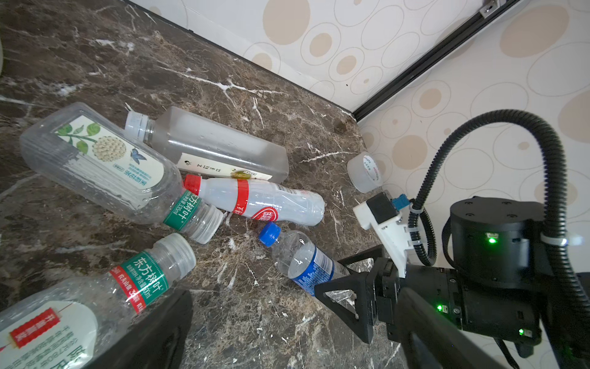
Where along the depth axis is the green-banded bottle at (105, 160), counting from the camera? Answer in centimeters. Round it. 17 centimeters
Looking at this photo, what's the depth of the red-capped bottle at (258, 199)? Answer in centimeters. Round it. 27 centimeters
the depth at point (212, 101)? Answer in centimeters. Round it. 35 centimeters
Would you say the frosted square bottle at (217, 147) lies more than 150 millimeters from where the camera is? yes
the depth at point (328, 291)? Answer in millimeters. 258 millimeters
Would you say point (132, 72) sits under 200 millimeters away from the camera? no
